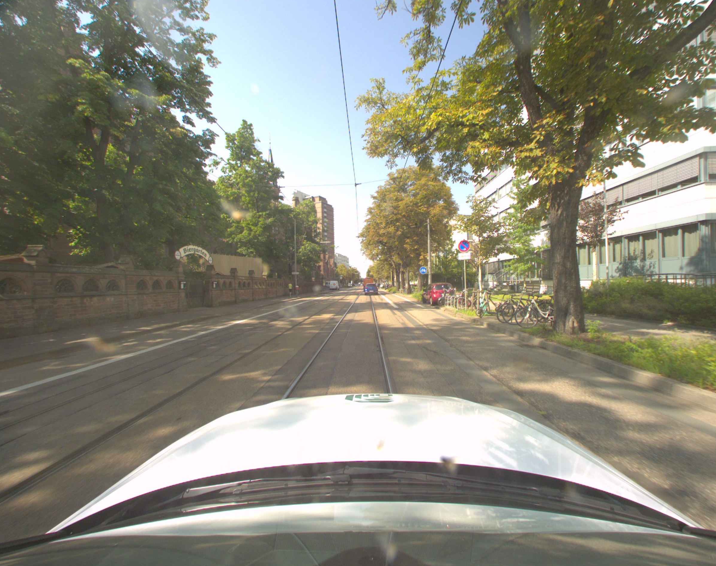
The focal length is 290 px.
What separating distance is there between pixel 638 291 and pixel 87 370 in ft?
55.9

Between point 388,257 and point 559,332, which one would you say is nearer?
point 559,332

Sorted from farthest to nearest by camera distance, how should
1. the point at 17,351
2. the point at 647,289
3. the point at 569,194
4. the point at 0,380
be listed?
the point at 647,289, the point at 17,351, the point at 569,194, the point at 0,380

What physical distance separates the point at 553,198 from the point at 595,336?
3561 mm

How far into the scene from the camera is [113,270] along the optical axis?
12.7m

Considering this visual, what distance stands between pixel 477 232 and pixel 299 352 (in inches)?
416

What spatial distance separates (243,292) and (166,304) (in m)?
9.78

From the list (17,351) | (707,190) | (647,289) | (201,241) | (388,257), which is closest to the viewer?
(17,351)

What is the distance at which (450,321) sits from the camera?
11.2 meters

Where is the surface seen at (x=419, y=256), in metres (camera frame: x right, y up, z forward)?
(6.07, 2.60, 28.62)

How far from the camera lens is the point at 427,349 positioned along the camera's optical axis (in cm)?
658

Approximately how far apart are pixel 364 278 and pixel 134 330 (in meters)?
44.6

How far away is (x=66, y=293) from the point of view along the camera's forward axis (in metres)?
10.7

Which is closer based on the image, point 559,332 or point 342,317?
point 559,332

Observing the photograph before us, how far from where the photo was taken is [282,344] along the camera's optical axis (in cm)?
753

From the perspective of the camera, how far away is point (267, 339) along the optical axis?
8.31 metres

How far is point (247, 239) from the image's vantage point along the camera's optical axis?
113 feet

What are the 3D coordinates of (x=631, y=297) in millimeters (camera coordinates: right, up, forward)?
(10097, -545, 10521)

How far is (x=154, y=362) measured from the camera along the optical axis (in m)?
6.05

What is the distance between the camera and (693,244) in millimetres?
13769

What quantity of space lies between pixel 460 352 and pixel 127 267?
47.8ft

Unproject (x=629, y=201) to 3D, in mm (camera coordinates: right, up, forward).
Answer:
(16155, 4783, 16929)

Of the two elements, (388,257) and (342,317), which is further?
(388,257)
